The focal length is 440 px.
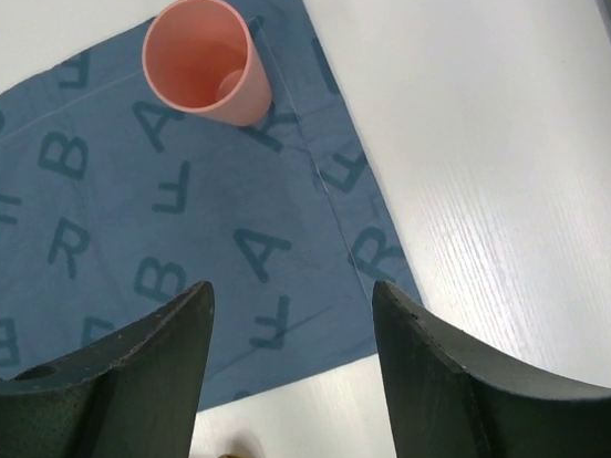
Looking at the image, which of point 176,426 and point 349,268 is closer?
point 176,426

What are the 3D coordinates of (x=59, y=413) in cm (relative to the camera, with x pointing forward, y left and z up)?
(5.3, 3.1, -2.3)

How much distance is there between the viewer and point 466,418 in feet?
0.226

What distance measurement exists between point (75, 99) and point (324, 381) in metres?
0.409

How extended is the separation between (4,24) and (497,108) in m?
0.546

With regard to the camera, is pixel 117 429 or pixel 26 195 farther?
pixel 26 195

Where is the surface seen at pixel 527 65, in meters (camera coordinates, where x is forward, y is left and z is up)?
(0.410, -0.211, 0.156)

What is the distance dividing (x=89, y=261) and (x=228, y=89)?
9.63 inches

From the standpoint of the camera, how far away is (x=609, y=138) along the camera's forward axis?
0.402m

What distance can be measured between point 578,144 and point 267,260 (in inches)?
12.60

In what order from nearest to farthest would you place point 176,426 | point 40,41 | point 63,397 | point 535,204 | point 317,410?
1. point 63,397
2. point 176,426
3. point 535,204
4. point 317,410
5. point 40,41

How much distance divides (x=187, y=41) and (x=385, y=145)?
8.12 inches

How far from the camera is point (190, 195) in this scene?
459mm

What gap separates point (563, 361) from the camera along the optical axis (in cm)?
41.3

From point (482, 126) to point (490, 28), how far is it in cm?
9.5

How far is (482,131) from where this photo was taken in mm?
417

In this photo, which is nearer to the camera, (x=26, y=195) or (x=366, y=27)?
(x=366, y=27)

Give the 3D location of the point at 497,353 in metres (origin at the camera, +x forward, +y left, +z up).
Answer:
(0.087, -0.039, -0.025)

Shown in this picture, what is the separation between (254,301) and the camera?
0.455 metres

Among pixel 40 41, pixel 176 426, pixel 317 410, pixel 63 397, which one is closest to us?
pixel 63 397

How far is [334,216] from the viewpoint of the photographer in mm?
439

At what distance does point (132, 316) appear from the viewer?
474mm

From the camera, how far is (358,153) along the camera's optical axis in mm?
432
